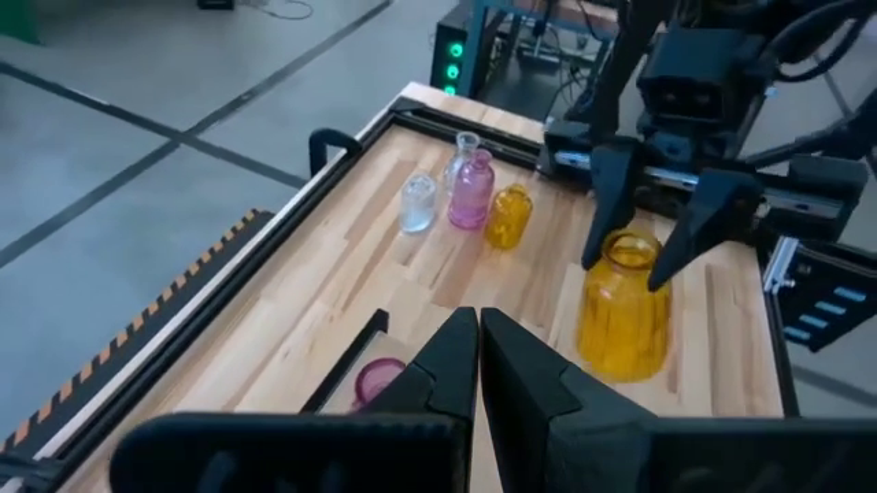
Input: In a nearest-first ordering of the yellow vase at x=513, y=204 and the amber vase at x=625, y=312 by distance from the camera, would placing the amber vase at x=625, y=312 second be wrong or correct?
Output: Wrong
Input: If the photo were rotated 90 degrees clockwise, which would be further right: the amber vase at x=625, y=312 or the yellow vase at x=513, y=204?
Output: The yellow vase
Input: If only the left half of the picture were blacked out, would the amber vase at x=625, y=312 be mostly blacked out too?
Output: No
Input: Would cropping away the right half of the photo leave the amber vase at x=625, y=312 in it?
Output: No
